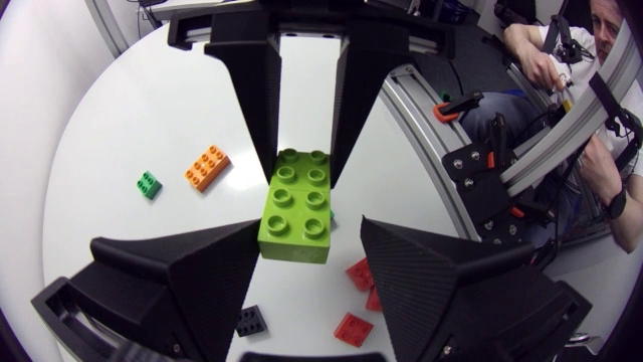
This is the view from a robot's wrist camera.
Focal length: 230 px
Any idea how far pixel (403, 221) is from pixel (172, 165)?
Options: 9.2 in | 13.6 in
13.6 in
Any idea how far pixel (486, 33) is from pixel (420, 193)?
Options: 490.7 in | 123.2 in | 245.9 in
123.2 in
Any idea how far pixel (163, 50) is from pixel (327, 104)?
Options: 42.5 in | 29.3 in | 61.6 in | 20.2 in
20.2 in
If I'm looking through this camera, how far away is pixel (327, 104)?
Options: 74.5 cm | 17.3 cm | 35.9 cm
35.9 cm
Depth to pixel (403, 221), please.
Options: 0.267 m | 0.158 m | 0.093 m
0.267 m
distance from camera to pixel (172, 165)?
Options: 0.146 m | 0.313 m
0.313 m
